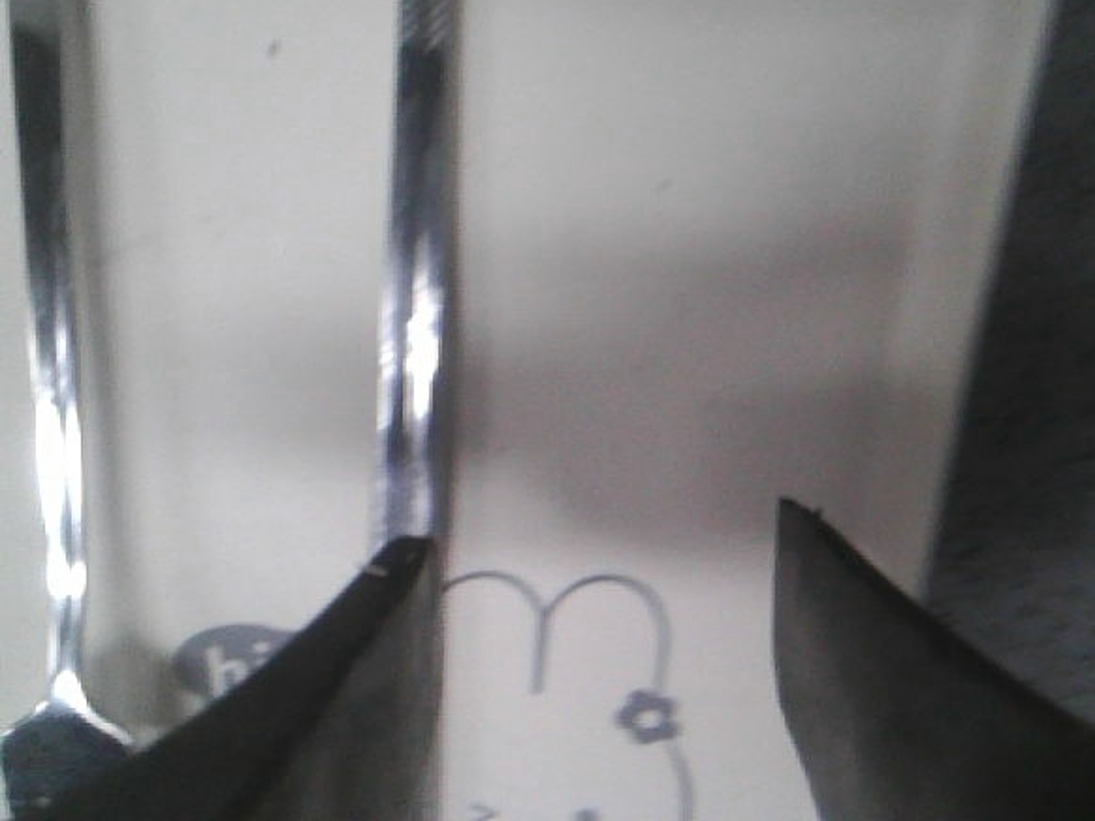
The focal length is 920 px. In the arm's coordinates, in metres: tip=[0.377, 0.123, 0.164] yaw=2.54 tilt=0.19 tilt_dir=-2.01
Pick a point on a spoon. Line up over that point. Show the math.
Spoon: pixel (61, 744)
Spot straight below the gripper: (624, 488)
Error right in the image ≈ -0.093 m
Error up in the image ≈ -0.037 m
Image right, in the arm's axes = (cos(yaw), sin(yaw)) = (cos(2.54), sin(2.54)) = (-0.824, 0.566)
Image up, in the arm's axes = (-sin(yaw), cos(yaw)) = (-0.566, -0.824)
Move = error right × image right + error up × image up = -0.093 × (-0.824, 0.566) + (-0.037) × (-0.566, -0.824) = (0.098, -0.022) m
New position = tip + move = (0.377, 0.123) + (0.098, -0.022) = (0.475, 0.101) m
Length of the move = √(0.098² + (-0.022)²) = 0.100 m
Lined up before the move (within 0.02 m)? 0.100 ≥ 0.02, so no
